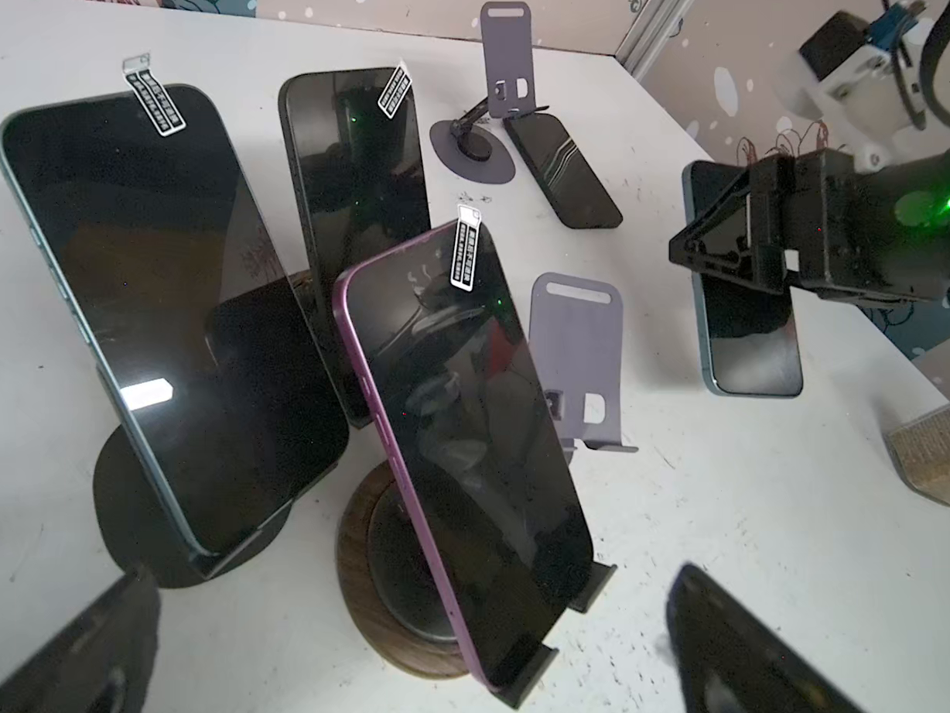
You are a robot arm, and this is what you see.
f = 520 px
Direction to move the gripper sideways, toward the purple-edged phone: right.
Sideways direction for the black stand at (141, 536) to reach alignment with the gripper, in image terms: right.
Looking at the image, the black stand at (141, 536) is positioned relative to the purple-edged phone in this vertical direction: down.
